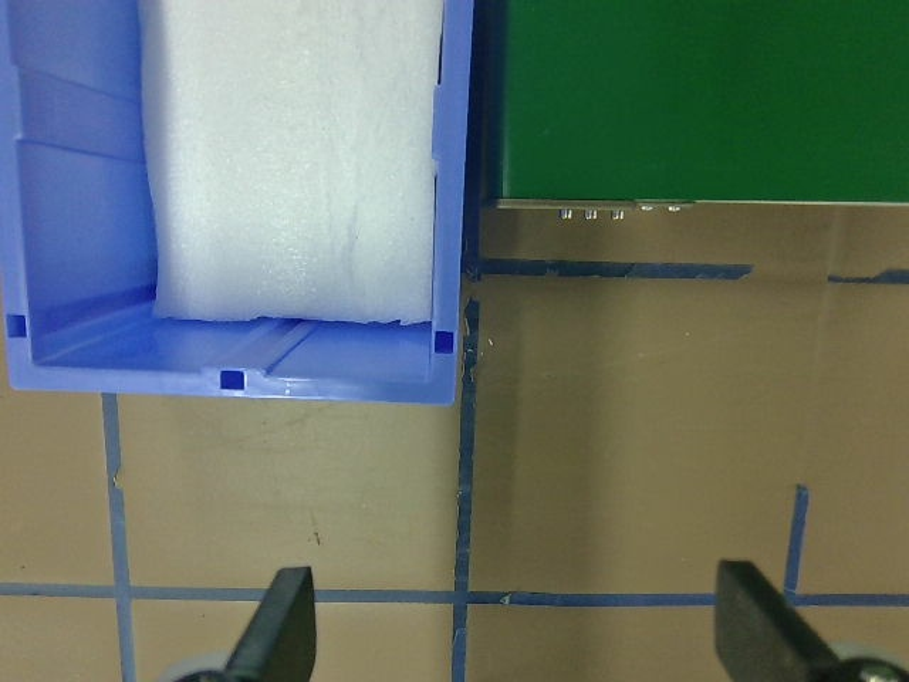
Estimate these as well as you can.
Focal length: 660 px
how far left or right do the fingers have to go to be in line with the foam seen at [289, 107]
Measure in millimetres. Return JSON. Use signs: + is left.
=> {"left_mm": 111}
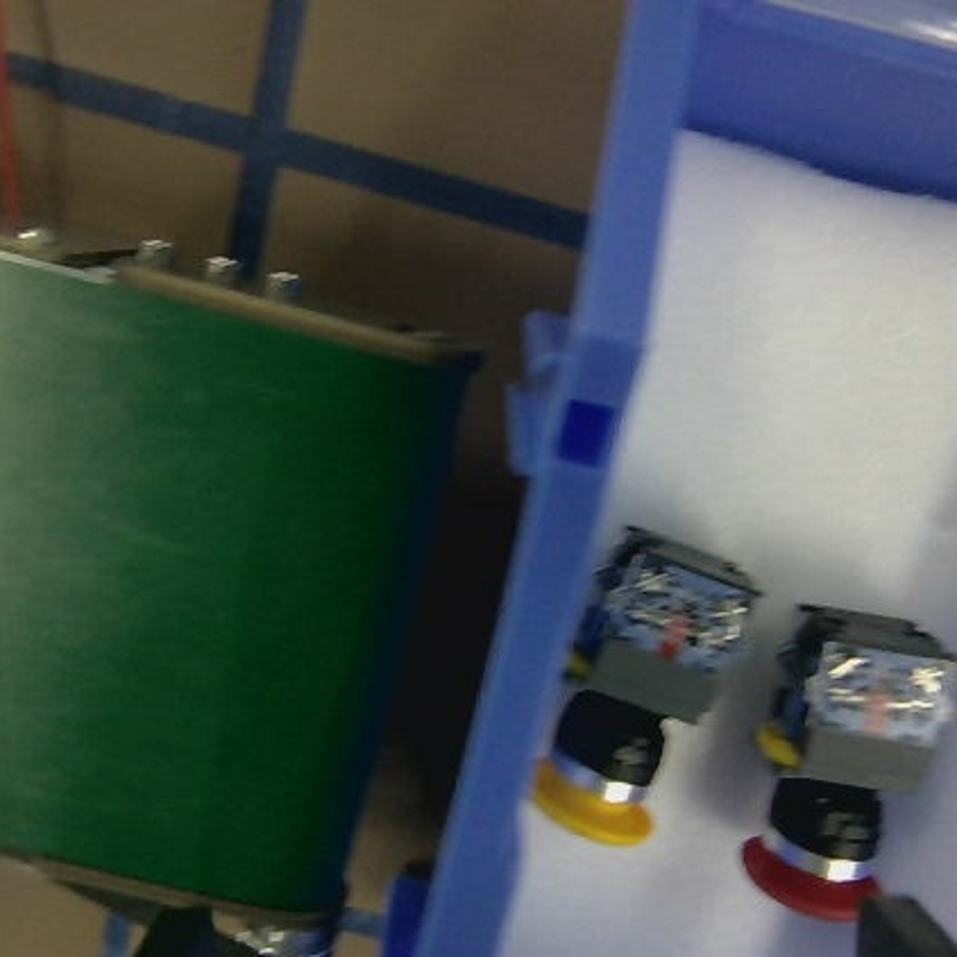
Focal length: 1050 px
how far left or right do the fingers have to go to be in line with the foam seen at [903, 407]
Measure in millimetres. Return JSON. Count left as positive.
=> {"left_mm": -106}
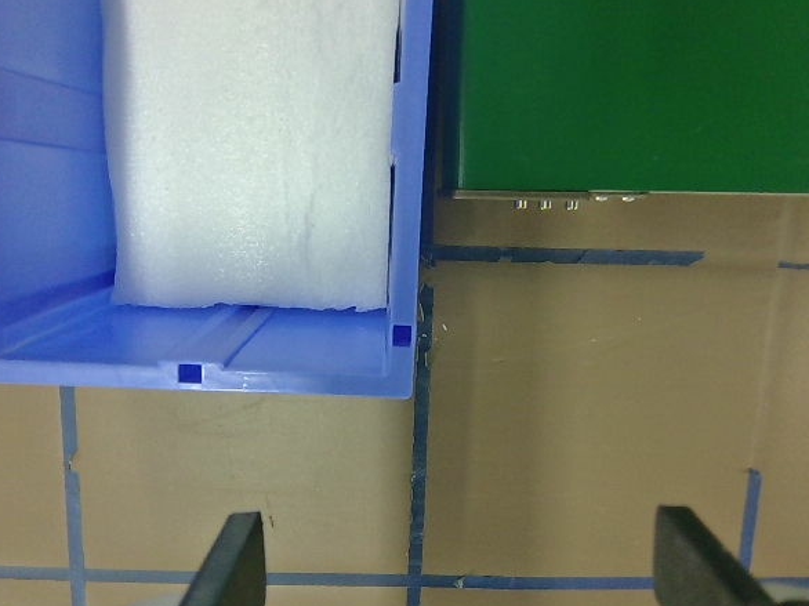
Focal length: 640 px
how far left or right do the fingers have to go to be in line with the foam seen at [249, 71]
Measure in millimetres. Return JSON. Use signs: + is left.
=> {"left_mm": 104}
